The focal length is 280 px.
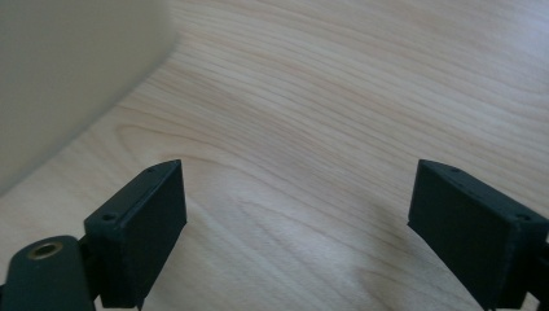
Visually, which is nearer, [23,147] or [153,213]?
[153,213]

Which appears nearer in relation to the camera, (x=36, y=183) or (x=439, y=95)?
(x=36, y=183)

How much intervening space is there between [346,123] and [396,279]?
0.224 feet

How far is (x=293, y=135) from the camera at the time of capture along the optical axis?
0.422ft

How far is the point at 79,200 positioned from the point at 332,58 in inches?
5.39

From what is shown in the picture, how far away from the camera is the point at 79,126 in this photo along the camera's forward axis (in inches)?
5.02

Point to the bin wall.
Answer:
(58, 78)

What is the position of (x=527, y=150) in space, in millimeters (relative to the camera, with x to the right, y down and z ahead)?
(117, -2, 129)

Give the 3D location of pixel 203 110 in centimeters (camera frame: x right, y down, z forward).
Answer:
(-3.3, -2.1, 13.4)

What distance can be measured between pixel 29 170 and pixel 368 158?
0.471 feet

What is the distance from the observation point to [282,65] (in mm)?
151

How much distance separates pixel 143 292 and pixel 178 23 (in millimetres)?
150

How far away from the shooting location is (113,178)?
0.116 metres

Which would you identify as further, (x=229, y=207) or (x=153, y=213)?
(x=229, y=207)

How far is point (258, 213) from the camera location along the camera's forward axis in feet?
0.363

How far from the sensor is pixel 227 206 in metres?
0.111

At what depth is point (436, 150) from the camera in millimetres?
127

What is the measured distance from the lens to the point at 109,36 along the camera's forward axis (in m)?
0.127
